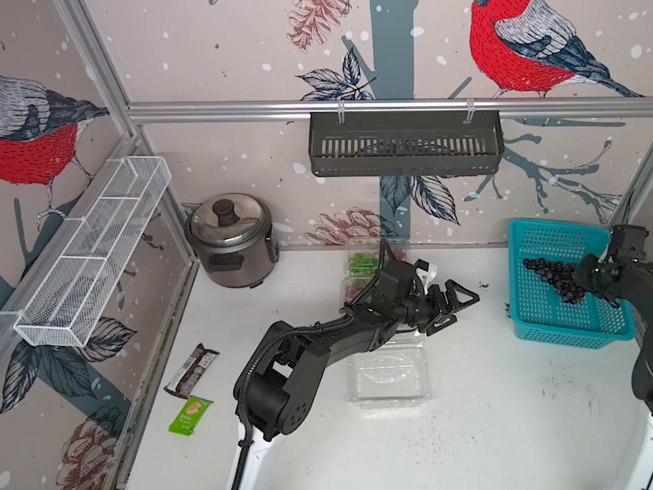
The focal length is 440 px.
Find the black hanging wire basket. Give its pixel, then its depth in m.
(343, 144), 0.957 m
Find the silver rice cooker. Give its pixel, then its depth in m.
(234, 238), 1.014 m
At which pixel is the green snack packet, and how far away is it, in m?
(185, 422), 0.906 m
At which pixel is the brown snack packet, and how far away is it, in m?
(190, 372), 0.972 m
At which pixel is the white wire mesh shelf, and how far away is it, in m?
(127, 195), 0.912 m
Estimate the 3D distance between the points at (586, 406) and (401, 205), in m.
0.66
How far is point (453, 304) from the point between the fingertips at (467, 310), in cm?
10.7
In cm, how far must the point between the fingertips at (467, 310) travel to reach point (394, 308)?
20.2
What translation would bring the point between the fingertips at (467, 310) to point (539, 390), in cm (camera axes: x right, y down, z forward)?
16.5, 17.7, 2.8
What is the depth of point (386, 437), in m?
0.90
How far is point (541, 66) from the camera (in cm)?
90.9
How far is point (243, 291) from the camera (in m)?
1.14
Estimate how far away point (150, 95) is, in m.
0.96
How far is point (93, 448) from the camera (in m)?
0.86
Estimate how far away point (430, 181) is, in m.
1.13
